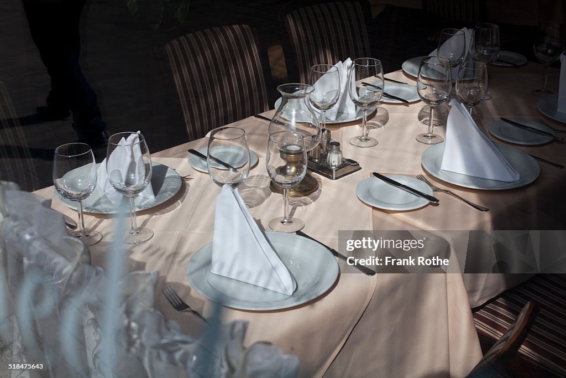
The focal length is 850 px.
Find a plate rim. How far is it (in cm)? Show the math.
Pixel: (274, 304)
Opposite edges: (188, 280), (338, 275)
Span in pixels = sqrt((338 - 188)^2 + (280 - 275)^2) = 150 px
Real span ≈ 26.5 cm
Distance from the camera = focal length * real span / span in pixels = 850 * 26.5 / 150 = 150.2 cm
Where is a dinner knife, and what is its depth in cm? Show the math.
Pixel: (339, 255)
Opposite edges: (297, 231), (373, 274)
Span in pixels = sqrt((373 - 297)^2 + (274 - 231)^2) = 87 px
Real span ≈ 16.3 cm
Distance from the camera = focal length * real span / span in pixels = 850 * 16.3 / 87 = 159.3 cm
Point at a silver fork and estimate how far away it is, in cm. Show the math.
Pixel: (451, 192)
Opposite edges: (417, 176), (488, 211)
Span in pixels = sqrt((488 - 417)^2 + (211 - 176)^2) = 79 px
Real span ≈ 17.4 cm
Distance from the camera = focal length * real span / span in pixels = 850 * 17.4 / 79 = 187.2 cm
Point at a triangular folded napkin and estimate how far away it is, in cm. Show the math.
Pixel: (245, 247)
Opposite edges: (216, 198), (287, 294)
Span in pixels = sqrt((287 - 216)^2 + (294 - 198)^2) = 119 px
Real span ≈ 21.1 cm
Distance from the camera = focal length * real span / span in pixels = 850 * 21.1 / 119 = 150.7 cm
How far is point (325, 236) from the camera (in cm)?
167.4
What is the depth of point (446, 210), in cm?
177.8
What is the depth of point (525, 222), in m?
1.83
